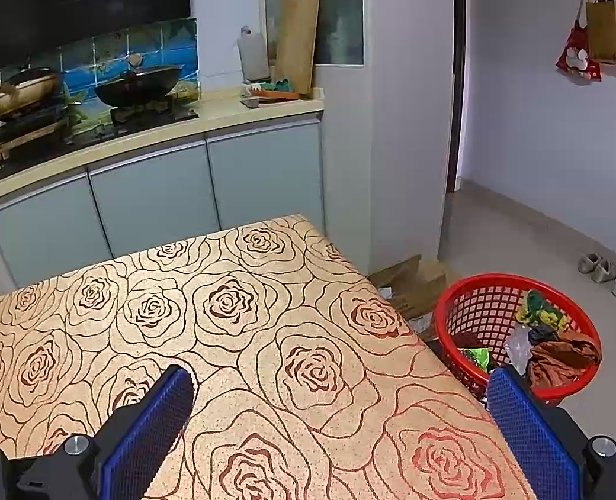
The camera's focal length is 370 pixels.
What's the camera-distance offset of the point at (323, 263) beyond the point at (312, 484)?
9.9 inches
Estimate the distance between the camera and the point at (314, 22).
38.7 inches
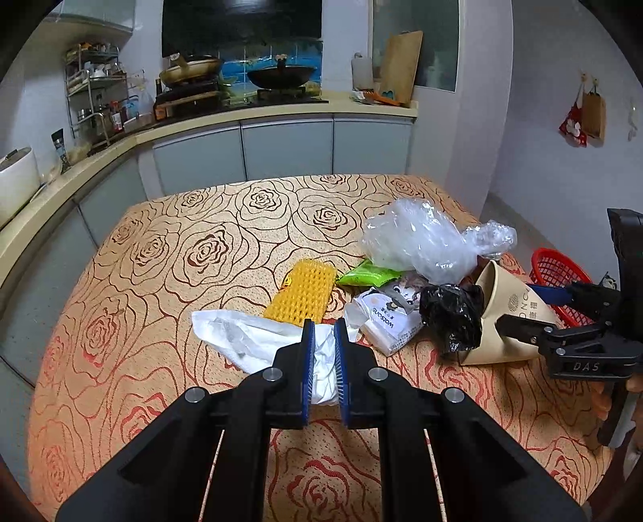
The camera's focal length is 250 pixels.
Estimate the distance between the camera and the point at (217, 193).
16.2 inches
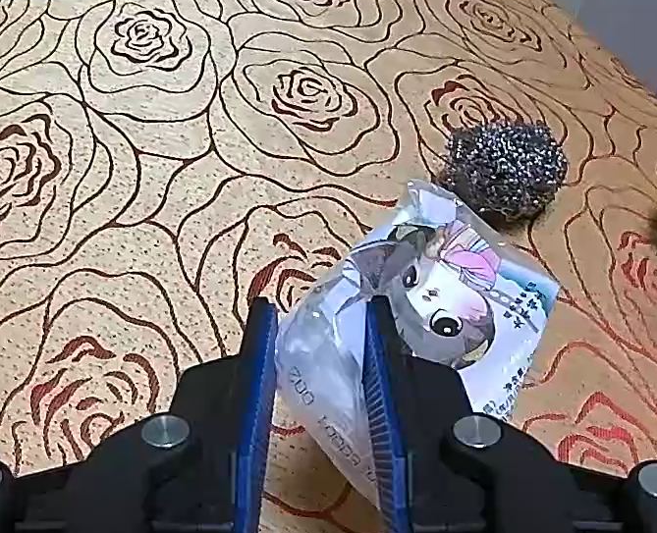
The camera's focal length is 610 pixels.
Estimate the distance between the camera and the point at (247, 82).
13.1 inches
